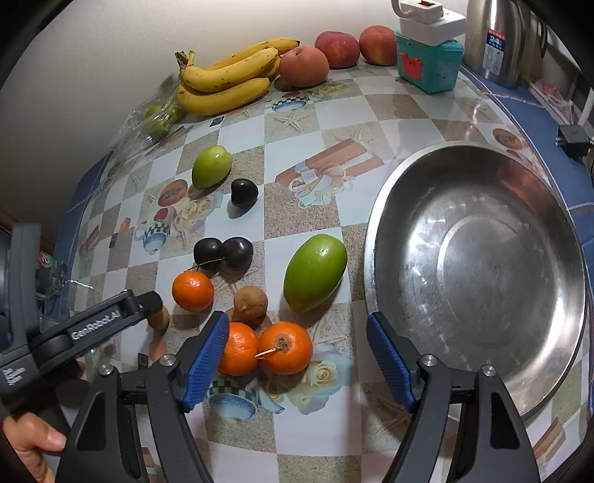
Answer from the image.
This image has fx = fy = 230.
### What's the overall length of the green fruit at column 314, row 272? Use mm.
Roughly 56 mm.

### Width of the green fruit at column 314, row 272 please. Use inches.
Roughly 1.4 in.

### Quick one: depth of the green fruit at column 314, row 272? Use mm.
Roughly 143 mm.

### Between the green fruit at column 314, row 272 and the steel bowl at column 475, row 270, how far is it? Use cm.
Roughly 13.3 cm.

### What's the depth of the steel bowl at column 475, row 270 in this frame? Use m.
Roughly 0.141 m.

